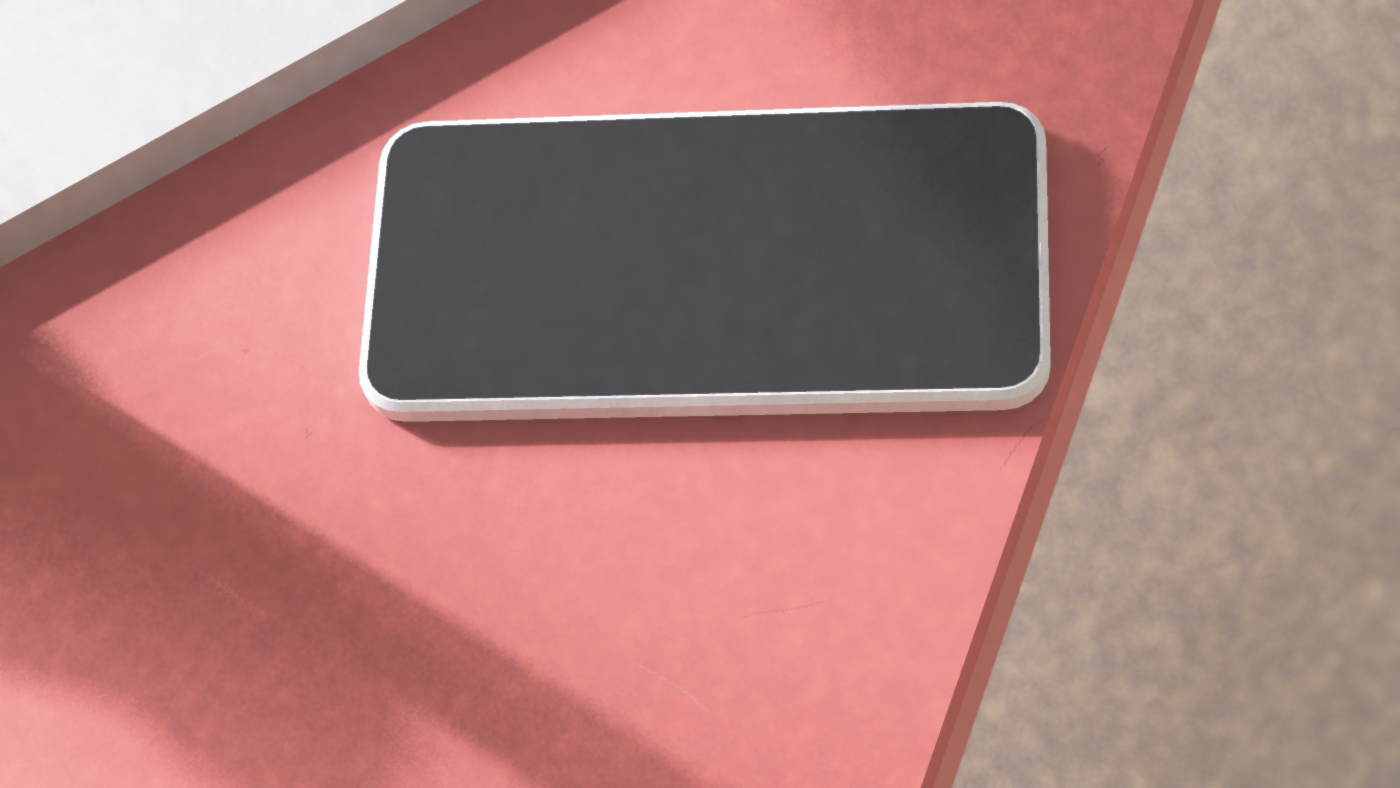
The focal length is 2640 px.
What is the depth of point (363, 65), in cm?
58.9
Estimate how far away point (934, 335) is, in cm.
53.5
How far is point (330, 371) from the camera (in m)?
0.559
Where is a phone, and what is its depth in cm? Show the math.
Position in the image: (710, 264)
Edge pixels: (369, 268), (1047, 255)
Span in pixels = sqrt((1047 - 369)**2 + (268 - 255)**2) = 678 px
Real span ~ 14.2 cm
Distance from the camera = focal length * real span / span in pixels = 2640 * 14.2 / 678 = 55.3 cm
